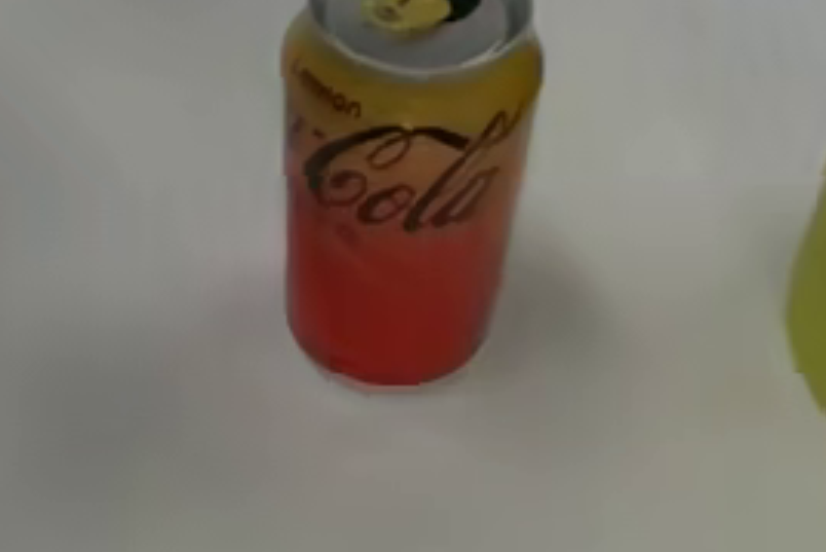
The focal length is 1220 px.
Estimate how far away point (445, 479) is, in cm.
35.7
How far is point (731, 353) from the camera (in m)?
0.382
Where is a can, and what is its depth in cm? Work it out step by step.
Pixel: (408, 164)
Edge pixels: (285, 161), (525, 161)
Apparent span = 525 - 285 = 240 px
Physical span ≈ 6.1 cm
Distance = focal length · physical span / apparent span = 1220 · 6.1 / 240 = 31.0 cm
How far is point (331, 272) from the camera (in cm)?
33.4
